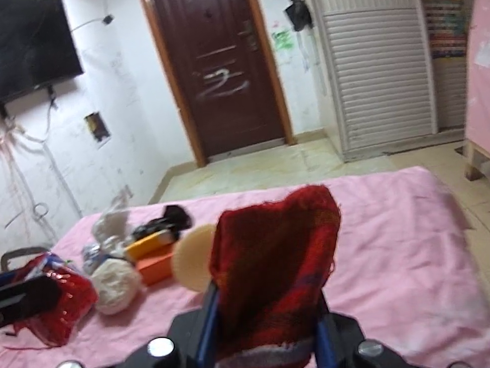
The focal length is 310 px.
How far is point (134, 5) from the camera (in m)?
1.910
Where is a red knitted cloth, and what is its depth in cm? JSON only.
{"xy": [271, 261], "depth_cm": 10.4}
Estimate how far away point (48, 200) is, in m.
1.159
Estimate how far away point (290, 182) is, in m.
2.053
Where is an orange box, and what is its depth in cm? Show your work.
Location: (152, 267)
Edge pixels: (153, 251), (165, 279)
Span in pixels = √((165 - 153)² + (279 - 251)²) = 30 px
True span ≈ 3.1 cm
Depth = focal length · true span / span in pixels = 310 · 3.1 / 30 = 32.0 cm
